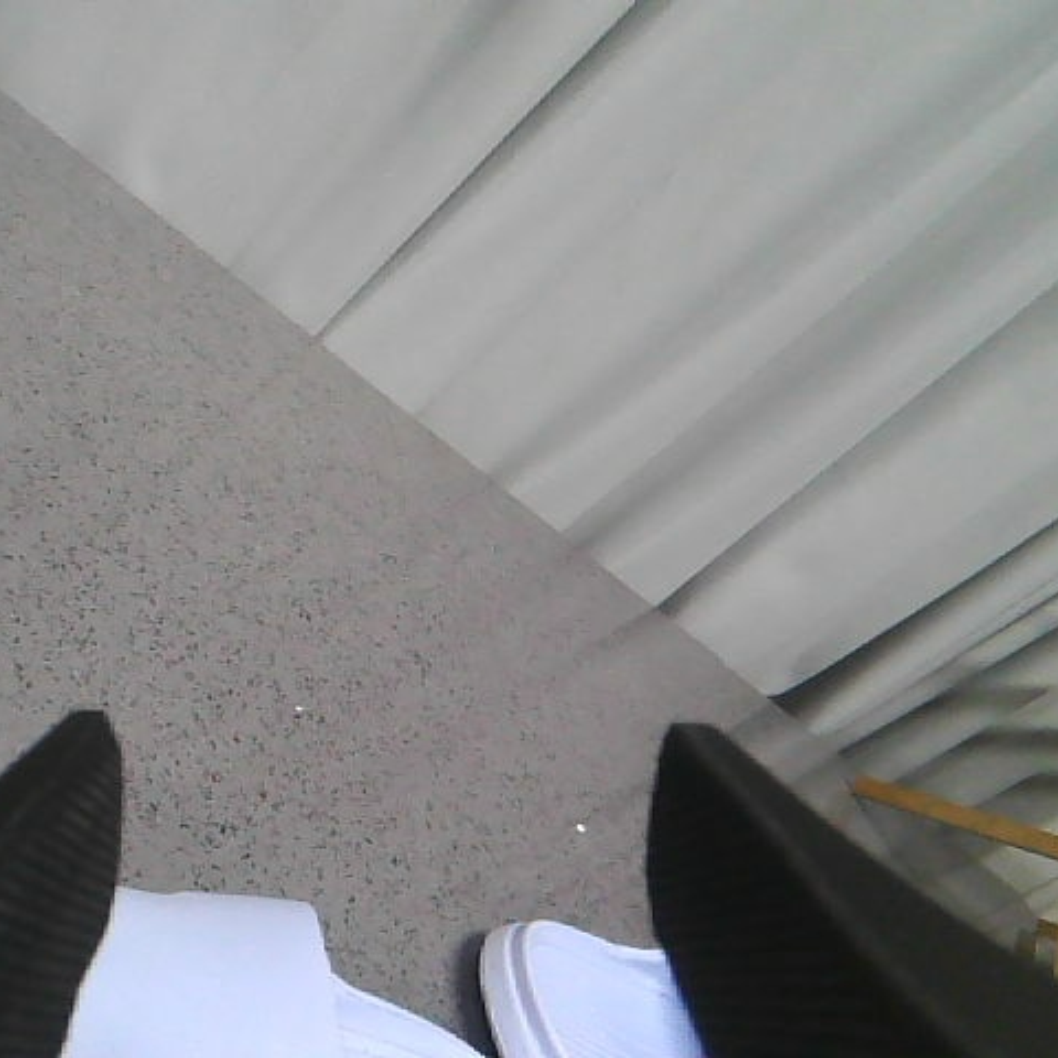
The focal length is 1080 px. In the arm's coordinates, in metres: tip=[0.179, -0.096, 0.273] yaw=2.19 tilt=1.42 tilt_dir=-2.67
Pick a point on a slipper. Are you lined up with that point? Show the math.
Slipper: at (569, 992)
Going straight down, the gripper lands: below the image
Gap right in the image ~ 0.230 m
Gap up in the image ~ 0.145 m
Image right, in the arm's axes = (cos(yaw), sin(yaw)) = (cos(2.19), sin(2.19)) = (-0.580, 0.814)
Image up, in the arm's axes = (-sin(yaw), cos(yaw)) = (-0.814, -0.580)
Move = gap right * image right + gap up * image up = 0.230 * (-0.580, 0.814) + 0.145 * (-0.814, -0.580) = (-0.251, 0.103) m
New position = tip + move = (0.179, -0.096) + (-0.251, 0.103) = (-0.072, 0.007) m
Length of the move = sqrt((-0.251)**2 + 0.103**2) = 0.271 m
Lined up (within 0.02 m)? 0.271 >= 0.02, so no
